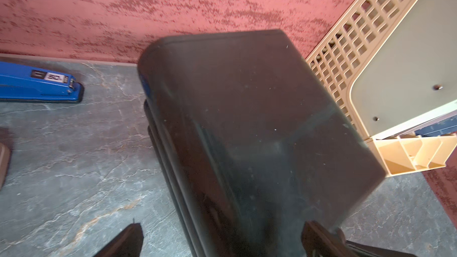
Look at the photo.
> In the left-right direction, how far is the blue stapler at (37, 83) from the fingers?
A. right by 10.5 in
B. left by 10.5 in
B.
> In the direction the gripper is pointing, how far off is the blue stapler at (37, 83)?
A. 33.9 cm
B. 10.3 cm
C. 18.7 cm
C.
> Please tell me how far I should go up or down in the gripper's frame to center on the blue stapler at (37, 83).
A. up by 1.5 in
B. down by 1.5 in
A.
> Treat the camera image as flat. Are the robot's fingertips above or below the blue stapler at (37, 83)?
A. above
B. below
B.
